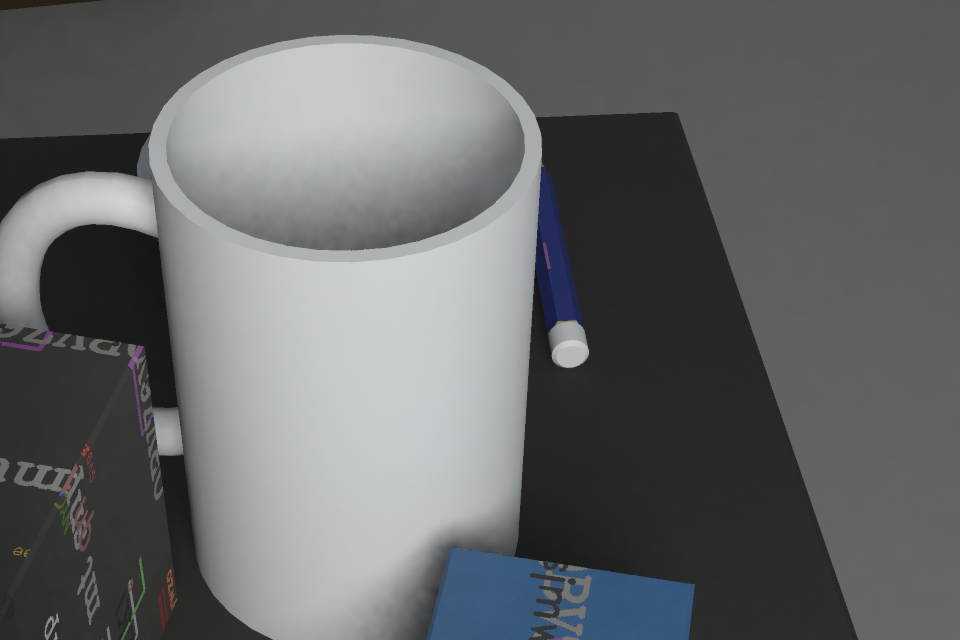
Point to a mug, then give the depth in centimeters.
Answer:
(330, 352), 29.9 centimeters

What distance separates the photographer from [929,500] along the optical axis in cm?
156.1

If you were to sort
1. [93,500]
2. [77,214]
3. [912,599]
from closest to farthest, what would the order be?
[93,500] < [77,214] < [912,599]

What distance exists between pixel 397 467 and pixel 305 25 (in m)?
1.86

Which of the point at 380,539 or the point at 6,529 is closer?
the point at 6,529

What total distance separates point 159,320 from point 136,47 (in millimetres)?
1720

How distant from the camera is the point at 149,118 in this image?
1974 mm

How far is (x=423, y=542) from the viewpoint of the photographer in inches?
13.18

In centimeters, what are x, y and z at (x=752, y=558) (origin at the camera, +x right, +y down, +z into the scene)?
(5.8, 5.1, 37.4)

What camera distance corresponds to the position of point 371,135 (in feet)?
1.15

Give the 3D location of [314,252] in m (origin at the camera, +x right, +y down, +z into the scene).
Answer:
(-0.027, -0.011, 0.287)

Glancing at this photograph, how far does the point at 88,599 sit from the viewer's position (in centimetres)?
30.6

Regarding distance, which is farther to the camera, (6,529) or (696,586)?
(696,586)

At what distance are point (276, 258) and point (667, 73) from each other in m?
1.83

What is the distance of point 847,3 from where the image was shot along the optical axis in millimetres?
2206

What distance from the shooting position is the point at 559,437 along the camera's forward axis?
0.40 metres

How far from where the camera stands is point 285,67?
33.6cm

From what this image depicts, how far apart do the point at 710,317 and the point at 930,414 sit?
126.8 cm
